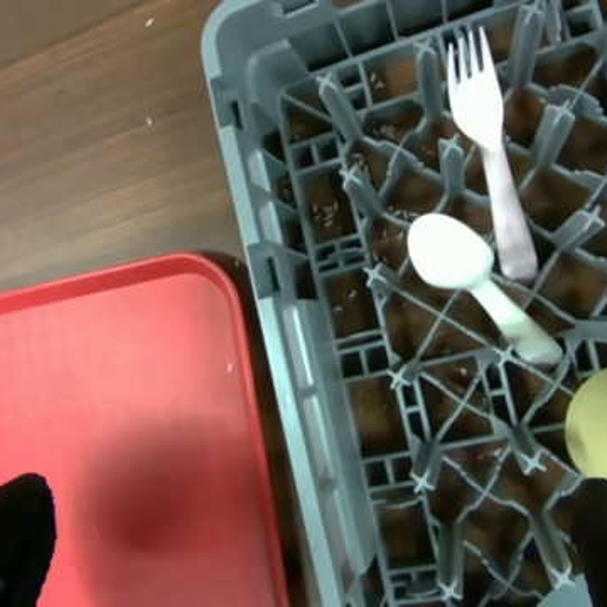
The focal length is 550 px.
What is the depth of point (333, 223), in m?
0.371
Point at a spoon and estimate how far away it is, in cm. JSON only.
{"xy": [451, 253], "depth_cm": 24.2}
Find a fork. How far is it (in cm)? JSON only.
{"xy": [471, 68], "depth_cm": 26.7}
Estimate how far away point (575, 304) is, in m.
0.329
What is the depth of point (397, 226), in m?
0.359
